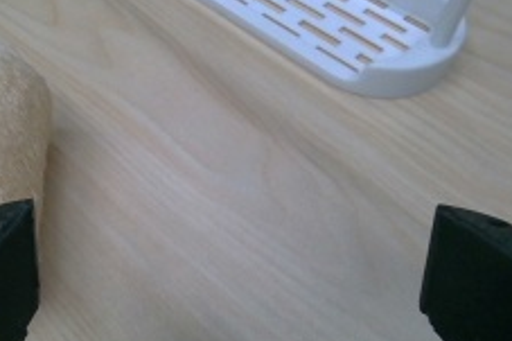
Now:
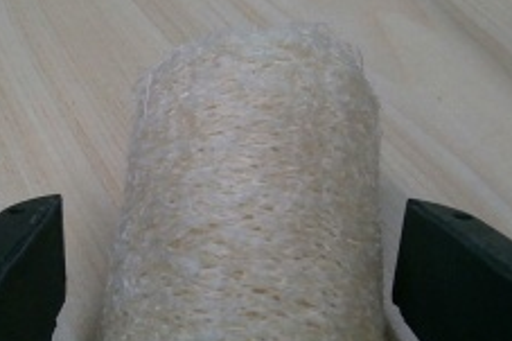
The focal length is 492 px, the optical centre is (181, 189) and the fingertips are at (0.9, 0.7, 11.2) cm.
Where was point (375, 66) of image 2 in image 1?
[93, 61]
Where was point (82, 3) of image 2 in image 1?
out of view
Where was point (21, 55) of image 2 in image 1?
out of view
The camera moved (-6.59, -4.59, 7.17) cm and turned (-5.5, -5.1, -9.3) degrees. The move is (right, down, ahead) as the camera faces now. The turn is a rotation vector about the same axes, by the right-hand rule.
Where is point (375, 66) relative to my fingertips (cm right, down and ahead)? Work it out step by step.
Match in image 1: (93, 61)
Lens distortion: small
Corrected for the turn = (93, 61) rotated by (5.5, 5.1, 9.3) degrees = (161, 1)
Disparity in x = 161 - 375 = -214 px
Pixels from centre = 161 - 181 = -20 px
Depth = (focal length * move right - pixels from centre * move ahead) / disparity = (492 * (-6.59) - (-20) * 7.17) / (-214) = (-3242.28 - (-143.4)) / (-214) = -3098.88 / (-214) = 14.5 cm
Right of the camera = (x - centre x) * depth / focal length = (375 - 181) * 14.5 / 492 = 5.7 cm
Down from the camera = (y - centre y) * depth / focal length = (66 - 189) * 14.5 / 492 = -3.6 cm
Offset = (right, down, depth) - fingertips = (5.7, -3.6, 14.5) - (0.9, 0.7, 11.2) = (4.8, -4.3, 3.3) cm
Is that point where the fingertips would close? no
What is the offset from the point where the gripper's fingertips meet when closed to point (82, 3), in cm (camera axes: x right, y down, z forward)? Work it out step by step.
Match in image 1: out of view, so can't triangulate
Estimated depth ~ 16.0 cm
Right of the camera = (x - centre x) * depth / focal length = (82 - 181) * 16.0 / 492 = -3.2 cm
Down from the camera = (y - centre y) * depth / focal length = (3 - 189) * 16.0 / 492 = -6.0 cm
Offset = (right, down, depth) - fingertips = (-3.2, -6.0, 16.0) - (0.9, 0.7, 11.2) = (-4.1, -6.7, 4.8) cm
Is that point where the fingertips would close? no
